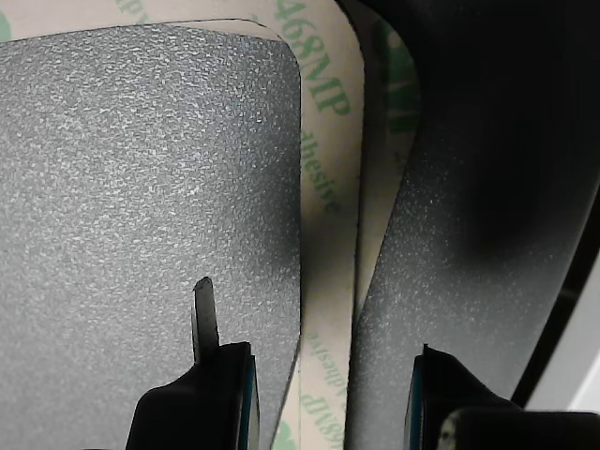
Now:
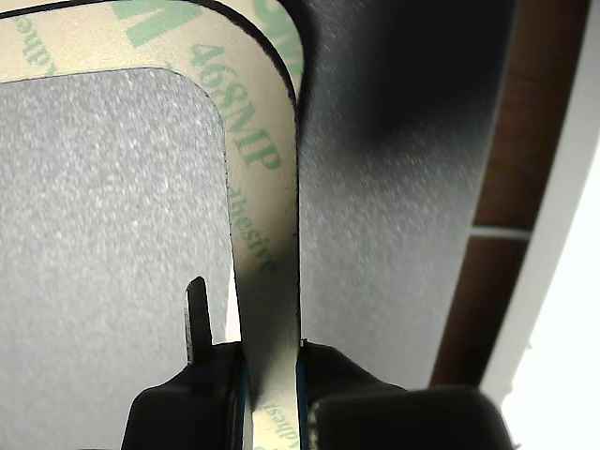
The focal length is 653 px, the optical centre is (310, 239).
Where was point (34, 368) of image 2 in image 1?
[45, 419]
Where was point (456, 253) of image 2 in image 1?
[531, 340]
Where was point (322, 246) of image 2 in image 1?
[396, 326]
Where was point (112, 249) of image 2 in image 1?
[154, 309]
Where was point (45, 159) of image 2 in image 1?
[85, 201]
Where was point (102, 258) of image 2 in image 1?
[141, 317]
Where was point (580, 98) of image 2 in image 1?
out of view
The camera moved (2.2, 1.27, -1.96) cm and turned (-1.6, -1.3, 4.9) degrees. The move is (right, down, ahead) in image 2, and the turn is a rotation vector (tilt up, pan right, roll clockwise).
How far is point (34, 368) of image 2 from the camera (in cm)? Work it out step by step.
Match in image 1: (45, 419)
Lens distortion: too large to triangulate
Depth by eye ≈ 19.7 cm
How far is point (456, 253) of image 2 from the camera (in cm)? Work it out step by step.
Match in image 1: (531, 340)
Lens distortion: too large to triangulate
Depth by eye ≈ 17.5 cm
